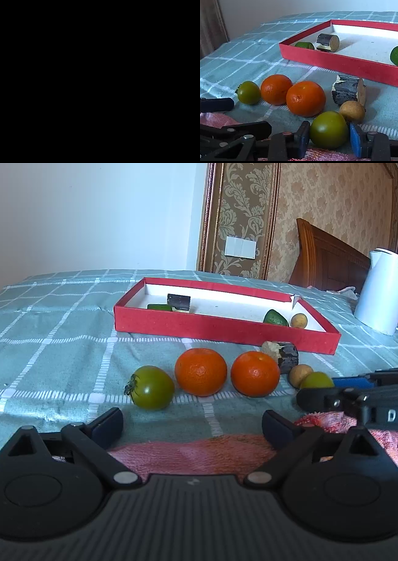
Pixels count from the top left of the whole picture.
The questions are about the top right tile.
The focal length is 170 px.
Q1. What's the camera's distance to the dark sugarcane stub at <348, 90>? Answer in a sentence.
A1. Measured from the camera, the dark sugarcane stub at <348, 90> is 17.9 cm away.

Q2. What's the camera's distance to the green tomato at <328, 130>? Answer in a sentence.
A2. Measured from the camera, the green tomato at <328, 130> is 12.8 cm away.

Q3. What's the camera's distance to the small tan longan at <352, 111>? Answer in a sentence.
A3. Measured from the camera, the small tan longan at <352, 111> is 16.2 cm away.

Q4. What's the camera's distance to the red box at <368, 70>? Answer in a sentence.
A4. Measured from the camera, the red box at <368, 70> is 21.9 cm away.

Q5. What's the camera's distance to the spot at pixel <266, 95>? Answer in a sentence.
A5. Measured from the camera, the spot at pixel <266, 95> is 21.8 cm away.

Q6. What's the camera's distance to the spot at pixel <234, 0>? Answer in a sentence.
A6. Measured from the camera, the spot at pixel <234, 0> is 105.6 cm away.

